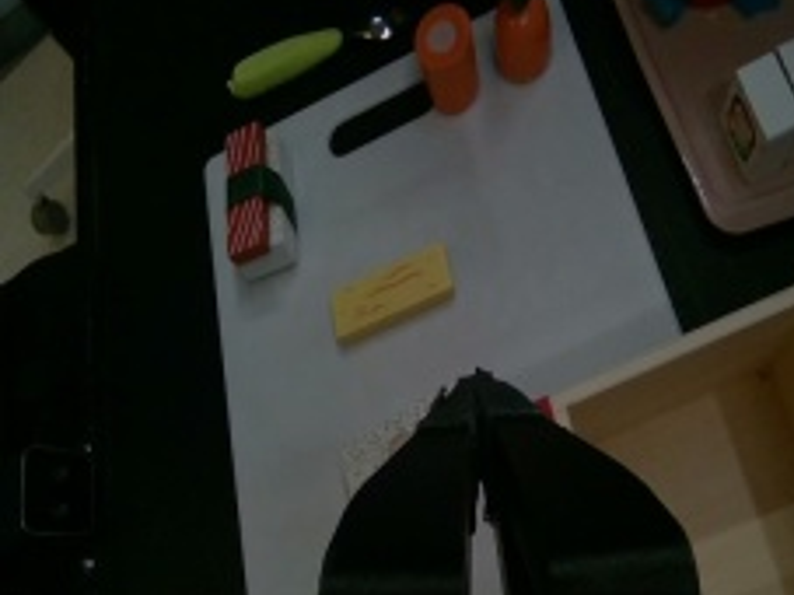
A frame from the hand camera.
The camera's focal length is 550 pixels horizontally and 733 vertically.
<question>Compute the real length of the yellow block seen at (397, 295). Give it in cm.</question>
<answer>7.7 cm</answer>
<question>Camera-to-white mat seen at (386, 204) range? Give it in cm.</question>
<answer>37.0 cm</answer>
